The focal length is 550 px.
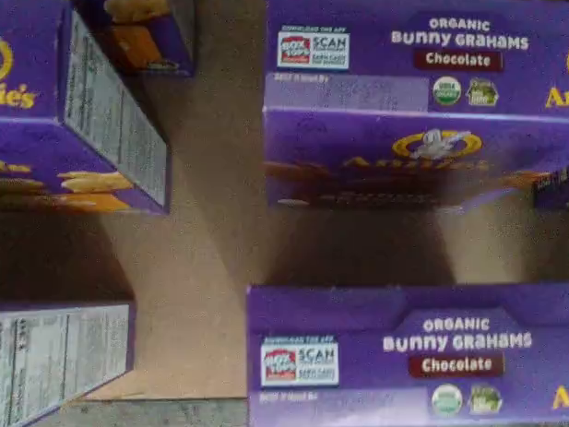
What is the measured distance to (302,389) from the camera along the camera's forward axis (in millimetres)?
176

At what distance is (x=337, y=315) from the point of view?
0.179 metres

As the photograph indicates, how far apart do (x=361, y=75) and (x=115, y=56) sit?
223 mm

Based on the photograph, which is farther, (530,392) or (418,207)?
(418,207)

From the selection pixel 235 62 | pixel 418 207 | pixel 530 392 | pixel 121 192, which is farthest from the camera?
pixel 235 62

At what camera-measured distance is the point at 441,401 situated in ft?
0.577

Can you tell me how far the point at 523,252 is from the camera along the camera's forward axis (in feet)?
1.276

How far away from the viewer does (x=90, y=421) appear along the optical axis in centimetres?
43.2

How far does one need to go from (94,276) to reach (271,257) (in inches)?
4.72

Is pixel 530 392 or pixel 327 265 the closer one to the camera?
pixel 530 392

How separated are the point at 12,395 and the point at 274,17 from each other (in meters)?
0.161

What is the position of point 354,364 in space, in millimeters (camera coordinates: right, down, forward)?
(22, 48, 177)

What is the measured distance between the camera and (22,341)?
0.205m

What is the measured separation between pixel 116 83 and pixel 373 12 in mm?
124

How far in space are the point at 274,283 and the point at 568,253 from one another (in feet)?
0.683

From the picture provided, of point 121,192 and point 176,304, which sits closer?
point 121,192

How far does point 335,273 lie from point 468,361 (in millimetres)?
209

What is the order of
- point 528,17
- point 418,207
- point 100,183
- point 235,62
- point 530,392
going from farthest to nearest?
point 235,62, point 418,207, point 100,183, point 528,17, point 530,392

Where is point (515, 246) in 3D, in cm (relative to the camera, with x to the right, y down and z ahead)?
(16.2, 2.3, 38.9)

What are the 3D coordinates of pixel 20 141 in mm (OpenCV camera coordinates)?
(-97, -26, 209)

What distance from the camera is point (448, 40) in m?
0.194

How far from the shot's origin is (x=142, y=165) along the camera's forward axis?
307 mm

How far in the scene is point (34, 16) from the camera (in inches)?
7.54
